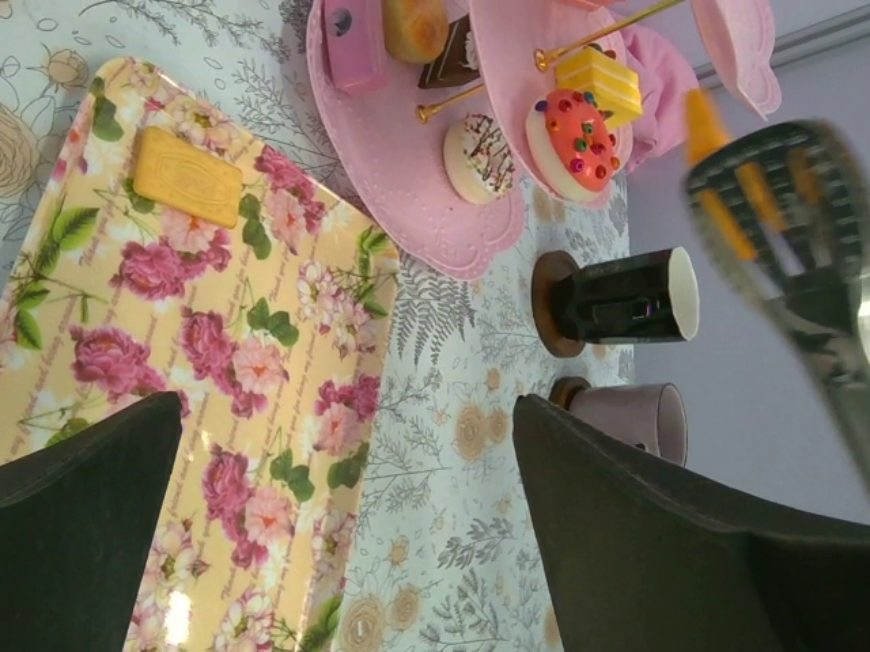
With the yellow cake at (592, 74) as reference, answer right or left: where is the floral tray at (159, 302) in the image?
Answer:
left
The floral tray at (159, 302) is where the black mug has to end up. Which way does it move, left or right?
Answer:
left
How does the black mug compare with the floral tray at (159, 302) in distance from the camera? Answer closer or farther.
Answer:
farther
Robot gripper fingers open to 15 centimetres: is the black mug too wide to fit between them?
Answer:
No.
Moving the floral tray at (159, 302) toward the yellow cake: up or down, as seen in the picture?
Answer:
up
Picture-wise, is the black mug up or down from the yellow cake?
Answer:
down
